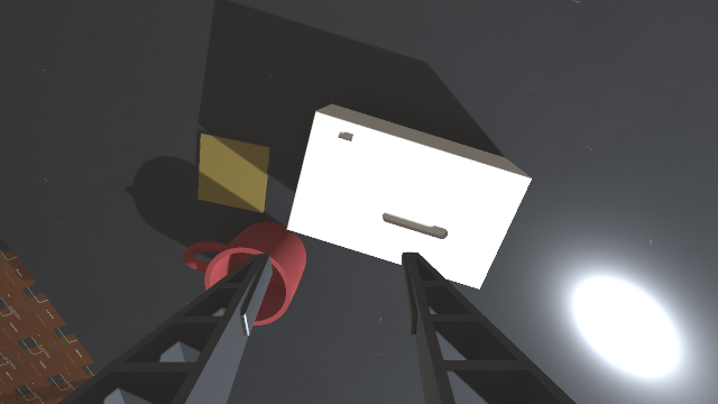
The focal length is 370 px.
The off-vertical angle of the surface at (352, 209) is 90°.
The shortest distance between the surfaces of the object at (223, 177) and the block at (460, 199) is 44 mm.
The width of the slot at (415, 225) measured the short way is 10 mm.
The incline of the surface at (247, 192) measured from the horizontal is 0°.
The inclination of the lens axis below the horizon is 70°.
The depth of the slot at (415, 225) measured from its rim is 7 mm.
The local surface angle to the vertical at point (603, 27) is 90°.
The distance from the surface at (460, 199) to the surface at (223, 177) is 237 mm.
